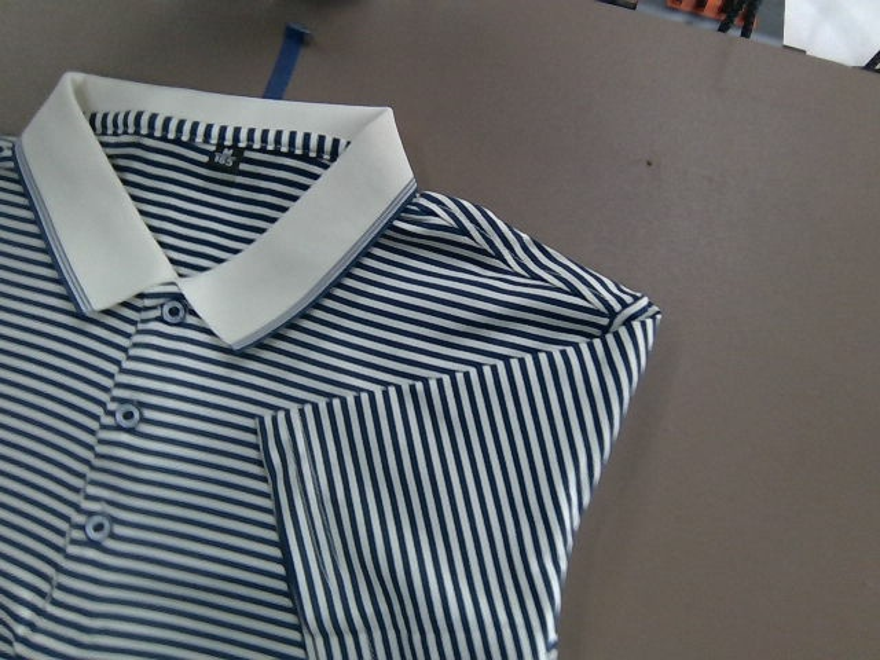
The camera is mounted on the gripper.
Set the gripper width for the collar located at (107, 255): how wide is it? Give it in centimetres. 10.8
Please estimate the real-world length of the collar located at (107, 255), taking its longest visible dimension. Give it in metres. 0.163
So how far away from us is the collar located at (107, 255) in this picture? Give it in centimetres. 29.1
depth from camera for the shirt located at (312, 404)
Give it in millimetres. 281
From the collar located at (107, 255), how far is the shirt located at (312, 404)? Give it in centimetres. 11.8
